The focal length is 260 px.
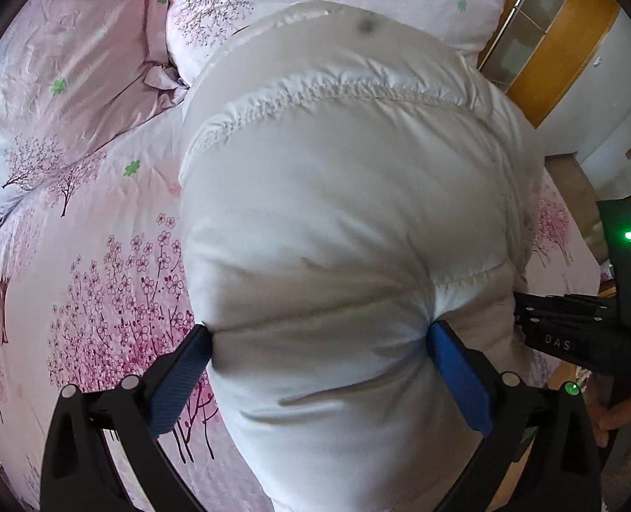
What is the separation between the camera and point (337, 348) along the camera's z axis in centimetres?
8.9

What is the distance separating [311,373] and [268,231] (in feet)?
0.18

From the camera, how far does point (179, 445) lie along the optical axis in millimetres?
136

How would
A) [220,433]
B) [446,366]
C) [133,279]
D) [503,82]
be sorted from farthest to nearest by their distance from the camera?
[503,82] → [133,279] → [220,433] → [446,366]

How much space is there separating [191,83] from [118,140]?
0.376ft

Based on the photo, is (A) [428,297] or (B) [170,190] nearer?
(A) [428,297]

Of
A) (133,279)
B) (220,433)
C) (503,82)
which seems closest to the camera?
(220,433)

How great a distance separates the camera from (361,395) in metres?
0.09

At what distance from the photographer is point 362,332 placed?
9.1 cm

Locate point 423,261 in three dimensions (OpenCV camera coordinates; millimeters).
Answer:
(42, 2, 95)

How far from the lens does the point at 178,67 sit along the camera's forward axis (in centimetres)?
22.5

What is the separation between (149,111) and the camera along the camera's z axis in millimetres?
236

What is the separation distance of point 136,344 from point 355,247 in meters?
0.18

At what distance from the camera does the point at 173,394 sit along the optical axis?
0.07m

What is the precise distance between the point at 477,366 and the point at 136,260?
24.0cm

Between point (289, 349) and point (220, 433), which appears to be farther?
point (220, 433)

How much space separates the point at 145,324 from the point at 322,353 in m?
0.16

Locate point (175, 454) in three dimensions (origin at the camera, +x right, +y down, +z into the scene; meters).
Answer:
(-0.109, 0.152, 0.133)

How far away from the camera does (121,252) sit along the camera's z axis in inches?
7.25

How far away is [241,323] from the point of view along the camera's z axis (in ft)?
0.32

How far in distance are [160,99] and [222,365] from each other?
0.33 m

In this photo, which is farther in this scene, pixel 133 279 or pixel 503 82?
pixel 503 82

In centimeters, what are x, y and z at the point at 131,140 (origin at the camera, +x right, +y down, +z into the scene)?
(-22.3, -13.9, 23.1)
